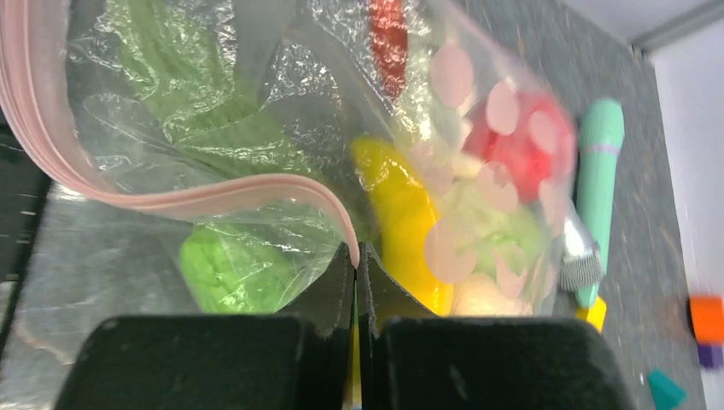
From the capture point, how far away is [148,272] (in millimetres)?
198

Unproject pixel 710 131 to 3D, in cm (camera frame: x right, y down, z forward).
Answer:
(51.9, -11.0, 54.2)

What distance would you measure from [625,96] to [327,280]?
0.60 m

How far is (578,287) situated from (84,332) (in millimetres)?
368

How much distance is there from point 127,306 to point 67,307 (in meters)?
0.03

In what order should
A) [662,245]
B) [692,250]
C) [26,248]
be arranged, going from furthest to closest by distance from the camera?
[692,250] > [662,245] > [26,248]

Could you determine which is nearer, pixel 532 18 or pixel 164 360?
pixel 164 360

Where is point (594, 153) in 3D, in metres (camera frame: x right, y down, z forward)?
(0.254, -0.057, 0.397)

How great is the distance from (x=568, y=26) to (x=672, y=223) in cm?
31.3

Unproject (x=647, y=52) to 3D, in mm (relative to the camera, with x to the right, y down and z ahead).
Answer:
(493, -264, 628)

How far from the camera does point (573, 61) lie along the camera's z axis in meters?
0.46

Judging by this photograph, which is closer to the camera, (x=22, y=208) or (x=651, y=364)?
(x=22, y=208)

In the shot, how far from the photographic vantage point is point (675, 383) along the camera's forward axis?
44.3 cm

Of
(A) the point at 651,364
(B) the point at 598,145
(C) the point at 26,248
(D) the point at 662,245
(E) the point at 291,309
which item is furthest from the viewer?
(D) the point at 662,245

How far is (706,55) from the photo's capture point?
564 mm

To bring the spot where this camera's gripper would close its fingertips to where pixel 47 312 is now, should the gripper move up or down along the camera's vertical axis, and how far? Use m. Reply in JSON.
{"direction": "down", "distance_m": 0.034}

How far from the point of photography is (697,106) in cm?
56.2

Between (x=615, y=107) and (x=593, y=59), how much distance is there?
12.6cm

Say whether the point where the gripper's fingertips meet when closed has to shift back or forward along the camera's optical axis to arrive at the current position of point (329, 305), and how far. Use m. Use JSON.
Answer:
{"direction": "back", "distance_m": 0.067}

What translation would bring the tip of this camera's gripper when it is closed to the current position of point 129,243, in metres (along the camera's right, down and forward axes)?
(-0.122, 0.003, 0.046)

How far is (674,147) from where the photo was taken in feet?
1.87

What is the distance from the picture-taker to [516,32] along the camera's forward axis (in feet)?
1.36

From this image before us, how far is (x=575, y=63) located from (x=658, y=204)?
0.762 feet

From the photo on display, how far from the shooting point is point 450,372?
1.21 inches

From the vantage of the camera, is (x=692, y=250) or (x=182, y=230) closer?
(x=182, y=230)

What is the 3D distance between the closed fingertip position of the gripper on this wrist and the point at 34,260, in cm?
15.7

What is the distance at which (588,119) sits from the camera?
0.41 m
